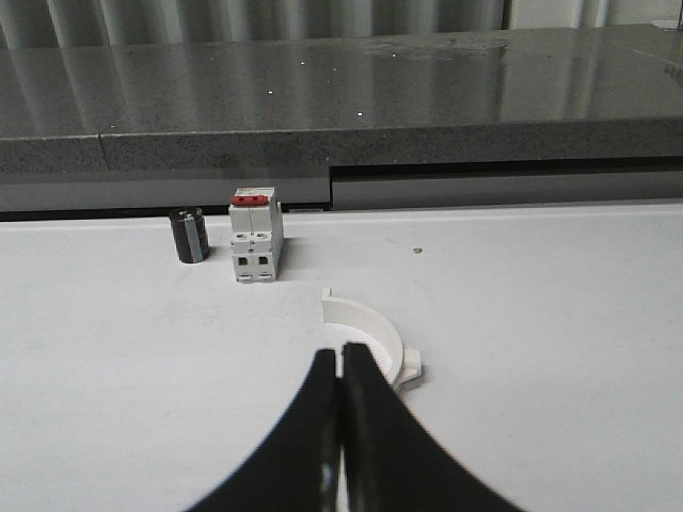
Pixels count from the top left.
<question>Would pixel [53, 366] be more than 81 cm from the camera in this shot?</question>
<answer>no</answer>
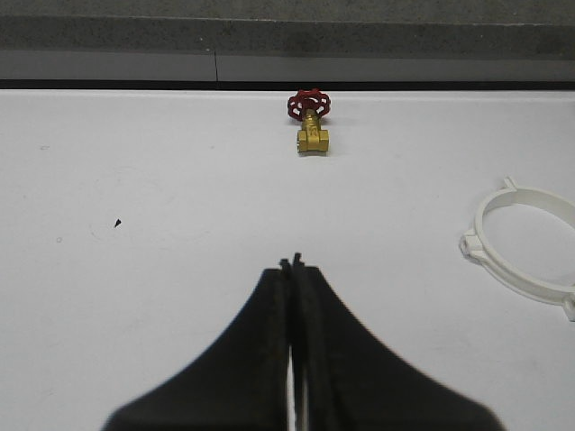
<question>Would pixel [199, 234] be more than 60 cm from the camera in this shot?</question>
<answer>no</answer>
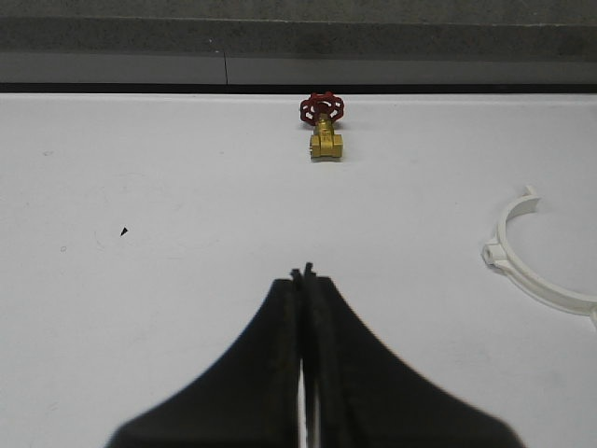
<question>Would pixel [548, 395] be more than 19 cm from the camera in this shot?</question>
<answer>yes</answer>
